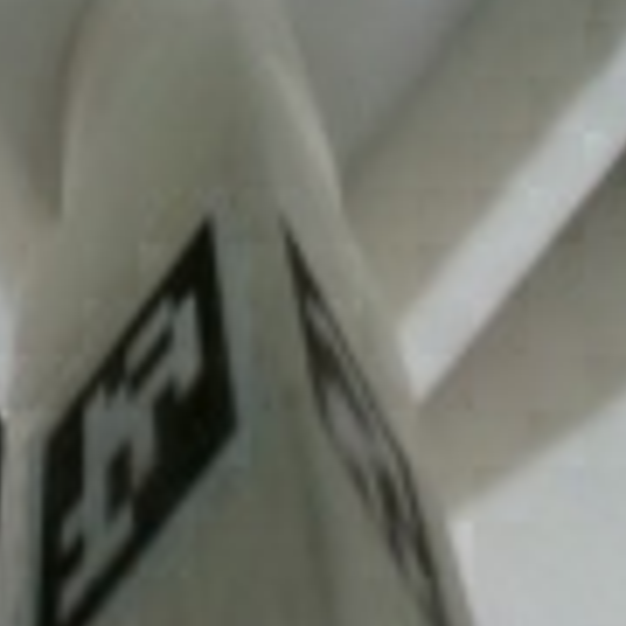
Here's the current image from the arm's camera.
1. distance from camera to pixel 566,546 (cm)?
Close to 15.0 cm.
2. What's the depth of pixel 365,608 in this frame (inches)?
Approximately 2.7 in.
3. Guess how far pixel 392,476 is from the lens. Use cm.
Roughly 9.4 cm.
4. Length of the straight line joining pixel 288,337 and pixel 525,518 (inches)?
Close to 2.9 in.
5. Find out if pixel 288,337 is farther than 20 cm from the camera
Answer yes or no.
No.
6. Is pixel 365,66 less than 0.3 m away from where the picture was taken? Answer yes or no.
Yes.
